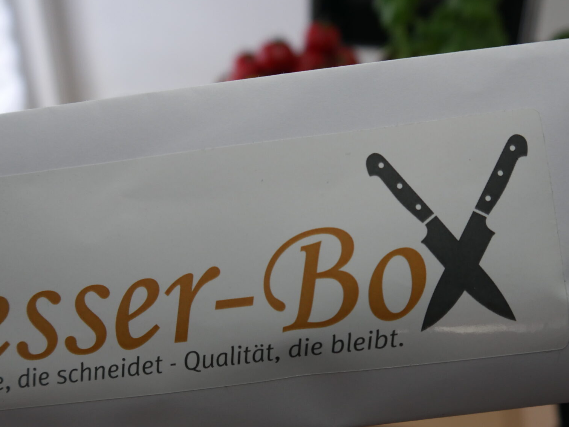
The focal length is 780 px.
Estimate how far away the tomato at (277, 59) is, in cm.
105.0
